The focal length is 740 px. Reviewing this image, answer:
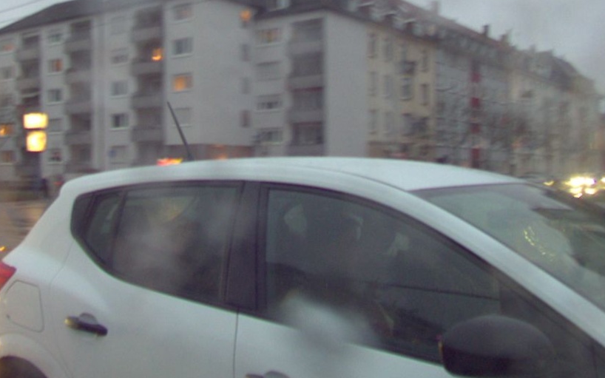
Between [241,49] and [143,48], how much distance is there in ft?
26.8

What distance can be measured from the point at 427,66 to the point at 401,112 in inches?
316

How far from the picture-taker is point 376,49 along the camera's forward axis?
6475cm

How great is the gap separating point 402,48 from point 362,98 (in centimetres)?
1033

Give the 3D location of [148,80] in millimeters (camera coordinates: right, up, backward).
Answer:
(-12726, 8748, -59540)

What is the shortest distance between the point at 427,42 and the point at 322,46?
19.6 m

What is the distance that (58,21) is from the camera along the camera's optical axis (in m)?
63.0

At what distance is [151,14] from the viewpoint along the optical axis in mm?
59022

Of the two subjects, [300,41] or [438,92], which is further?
[438,92]

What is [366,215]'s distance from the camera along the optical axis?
2882mm

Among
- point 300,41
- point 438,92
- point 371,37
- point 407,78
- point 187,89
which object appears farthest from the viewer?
point 438,92

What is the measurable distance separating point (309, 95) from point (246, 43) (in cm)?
667

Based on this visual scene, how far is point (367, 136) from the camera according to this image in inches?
2492

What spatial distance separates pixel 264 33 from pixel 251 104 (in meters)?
5.80

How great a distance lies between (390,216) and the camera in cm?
298

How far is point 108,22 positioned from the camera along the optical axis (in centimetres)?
6018

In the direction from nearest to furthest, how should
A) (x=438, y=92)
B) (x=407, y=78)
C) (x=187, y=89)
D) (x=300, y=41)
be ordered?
(x=187, y=89), (x=300, y=41), (x=407, y=78), (x=438, y=92)

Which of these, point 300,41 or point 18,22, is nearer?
point 300,41

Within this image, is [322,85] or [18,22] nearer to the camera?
[322,85]

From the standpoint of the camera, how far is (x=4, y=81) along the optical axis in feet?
224

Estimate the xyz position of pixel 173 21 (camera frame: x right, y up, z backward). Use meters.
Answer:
(-10.11, 12.80, -56.58)

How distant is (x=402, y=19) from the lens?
70.2 m

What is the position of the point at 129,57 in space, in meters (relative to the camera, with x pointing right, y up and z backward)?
(-14.16, 10.51, -58.85)
